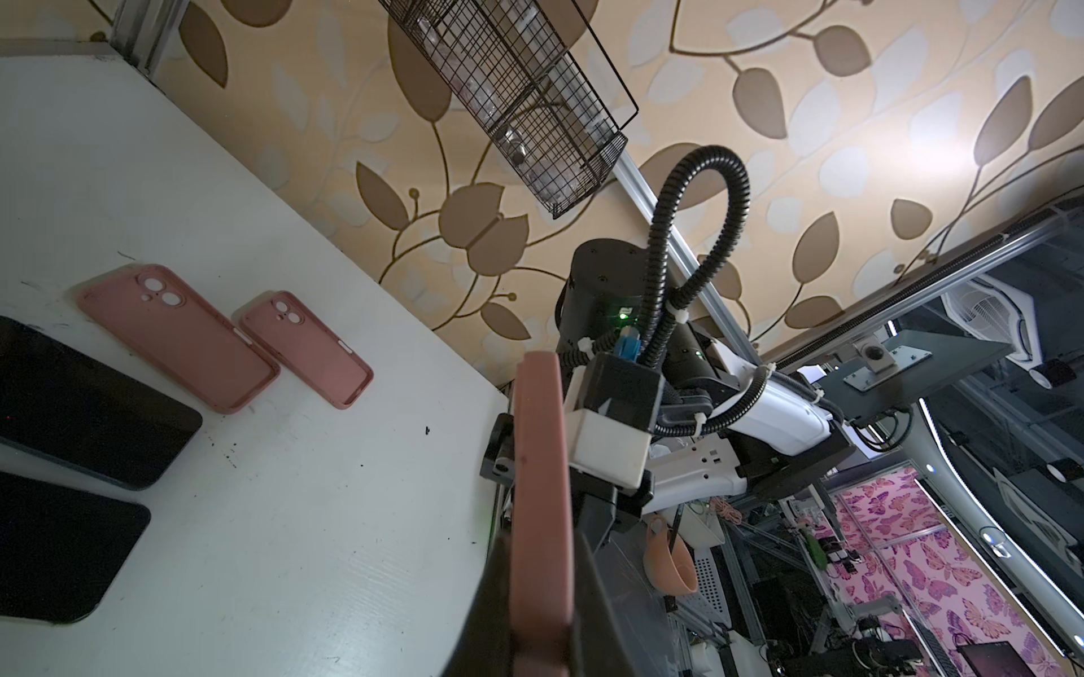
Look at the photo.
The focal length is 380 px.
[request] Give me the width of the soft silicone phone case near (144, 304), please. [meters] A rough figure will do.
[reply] 0.08
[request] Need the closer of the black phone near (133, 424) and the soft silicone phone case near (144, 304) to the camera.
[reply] black phone
